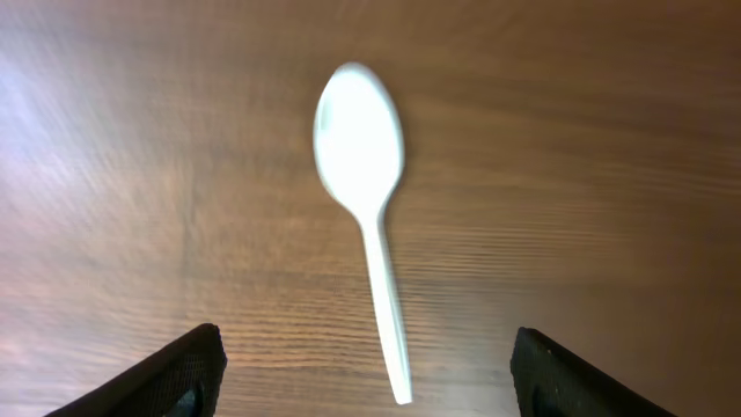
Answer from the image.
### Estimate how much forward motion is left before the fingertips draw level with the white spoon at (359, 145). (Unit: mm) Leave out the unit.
101

